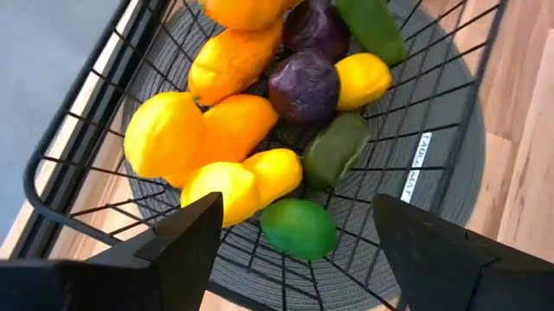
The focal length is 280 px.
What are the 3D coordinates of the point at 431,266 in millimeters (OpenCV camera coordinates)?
(41, 29, 74)

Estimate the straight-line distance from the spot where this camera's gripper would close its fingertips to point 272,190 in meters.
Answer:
0.122

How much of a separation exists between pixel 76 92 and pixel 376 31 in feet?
0.773

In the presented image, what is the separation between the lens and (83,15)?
299 mm

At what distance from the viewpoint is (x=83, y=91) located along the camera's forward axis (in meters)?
0.284

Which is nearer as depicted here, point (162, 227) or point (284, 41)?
point (162, 227)

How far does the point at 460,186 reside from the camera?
286 millimetres

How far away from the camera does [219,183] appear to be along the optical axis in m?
0.196

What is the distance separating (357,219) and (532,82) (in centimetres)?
25.1

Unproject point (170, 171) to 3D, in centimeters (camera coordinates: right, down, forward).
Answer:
(-8.0, 1.0, 20.7)

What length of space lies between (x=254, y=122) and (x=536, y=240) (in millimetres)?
308

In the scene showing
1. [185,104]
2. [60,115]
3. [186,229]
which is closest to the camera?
[186,229]

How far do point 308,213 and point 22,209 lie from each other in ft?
0.899

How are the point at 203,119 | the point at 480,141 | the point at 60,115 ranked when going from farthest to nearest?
1. the point at 480,141
2. the point at 203,119
3. the point at 60,115

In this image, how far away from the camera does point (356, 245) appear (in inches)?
10.76

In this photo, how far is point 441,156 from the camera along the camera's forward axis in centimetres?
29.0

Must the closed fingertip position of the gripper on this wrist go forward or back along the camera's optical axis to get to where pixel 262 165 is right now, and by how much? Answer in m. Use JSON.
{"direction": "forward", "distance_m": 0.122}

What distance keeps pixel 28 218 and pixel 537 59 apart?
0.549 m

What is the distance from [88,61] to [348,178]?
0.762 feet

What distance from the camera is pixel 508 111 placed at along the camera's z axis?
302 mm

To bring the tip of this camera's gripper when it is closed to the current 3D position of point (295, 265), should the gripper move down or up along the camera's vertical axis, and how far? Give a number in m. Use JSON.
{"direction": "down", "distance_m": 0.085}

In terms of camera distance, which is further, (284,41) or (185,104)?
(284,41)

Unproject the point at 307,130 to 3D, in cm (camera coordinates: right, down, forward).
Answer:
(2.9, -2.9, 28.9)

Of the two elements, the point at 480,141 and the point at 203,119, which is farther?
the point at 480,141

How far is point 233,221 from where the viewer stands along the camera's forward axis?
0.664ft

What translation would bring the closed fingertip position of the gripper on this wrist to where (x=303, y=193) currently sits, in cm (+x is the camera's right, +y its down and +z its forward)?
(1.4, 1.7, 17.0)

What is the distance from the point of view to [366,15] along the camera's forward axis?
0.238 m
